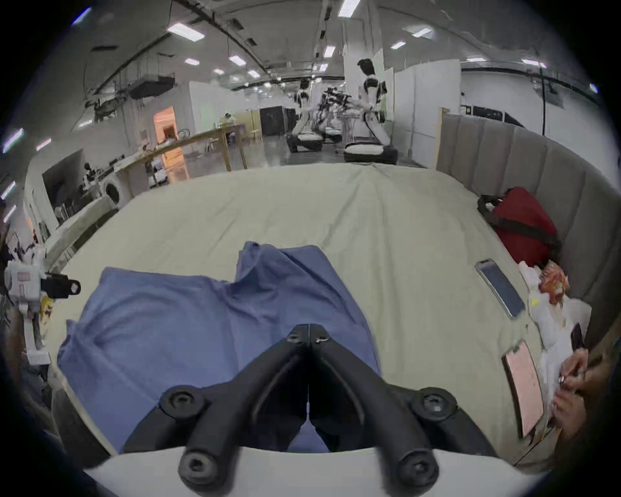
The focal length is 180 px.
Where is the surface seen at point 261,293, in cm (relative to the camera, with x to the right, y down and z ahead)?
(-7.2, 6.6, 25.9)

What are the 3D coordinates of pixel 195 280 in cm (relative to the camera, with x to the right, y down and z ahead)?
(-20.7, 5.8, 28.7)

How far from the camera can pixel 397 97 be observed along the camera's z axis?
8.174 feet

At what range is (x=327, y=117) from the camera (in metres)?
3.911

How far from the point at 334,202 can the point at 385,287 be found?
0.303 meters

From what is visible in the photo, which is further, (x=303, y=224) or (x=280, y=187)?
(x=280, y=187)

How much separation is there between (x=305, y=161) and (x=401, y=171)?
2.399 metres

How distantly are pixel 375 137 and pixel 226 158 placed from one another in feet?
6.052

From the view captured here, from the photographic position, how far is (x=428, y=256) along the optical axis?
1.028ft

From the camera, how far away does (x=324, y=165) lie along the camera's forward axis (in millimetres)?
854

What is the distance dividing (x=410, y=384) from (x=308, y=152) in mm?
3934

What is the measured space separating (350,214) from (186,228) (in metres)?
0.454

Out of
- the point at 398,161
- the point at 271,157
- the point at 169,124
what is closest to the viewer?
the point at 398,161

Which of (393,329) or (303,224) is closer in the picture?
(393,329)

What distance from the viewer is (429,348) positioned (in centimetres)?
18.2

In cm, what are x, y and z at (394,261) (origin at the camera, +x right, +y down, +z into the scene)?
(15.2, 2.4, 30.9)

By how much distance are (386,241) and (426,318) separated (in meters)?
0.180

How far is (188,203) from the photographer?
602 mm

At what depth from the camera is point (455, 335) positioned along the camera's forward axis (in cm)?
18.7

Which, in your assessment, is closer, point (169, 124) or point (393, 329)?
point (393, 329)

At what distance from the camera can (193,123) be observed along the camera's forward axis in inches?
185.96

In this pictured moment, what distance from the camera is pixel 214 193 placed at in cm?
64.9

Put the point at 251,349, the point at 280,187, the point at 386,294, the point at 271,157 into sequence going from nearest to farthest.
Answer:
the point at 251,349
the point at 386,294
the point at 280,187
the point at 271,157
